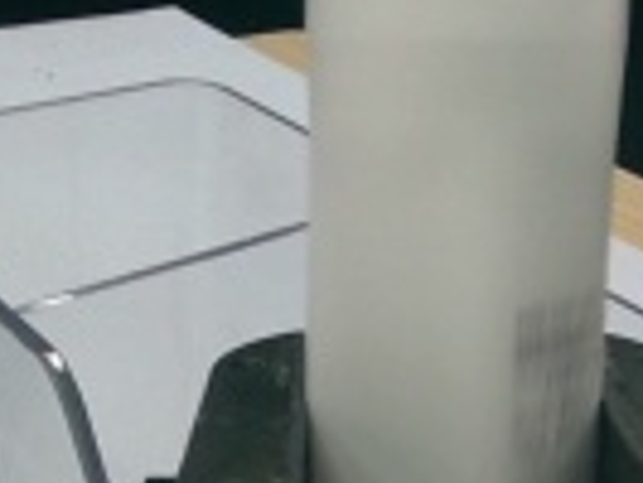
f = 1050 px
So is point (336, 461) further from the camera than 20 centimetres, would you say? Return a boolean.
false

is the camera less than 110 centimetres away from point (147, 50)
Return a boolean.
true

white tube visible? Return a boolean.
true

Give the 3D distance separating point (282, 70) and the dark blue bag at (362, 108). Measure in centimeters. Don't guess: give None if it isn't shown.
None

